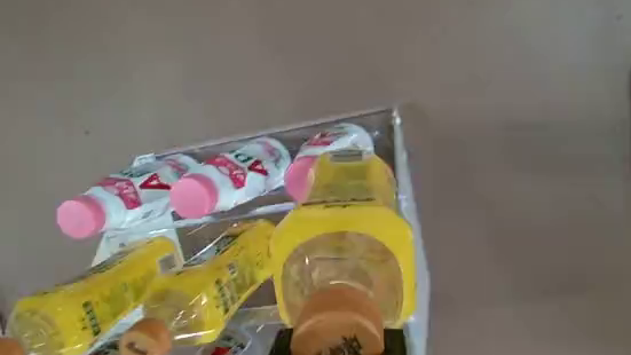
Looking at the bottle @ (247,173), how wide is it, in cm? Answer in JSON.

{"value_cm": 5.3}

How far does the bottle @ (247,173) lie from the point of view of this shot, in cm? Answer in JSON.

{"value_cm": 45.9}

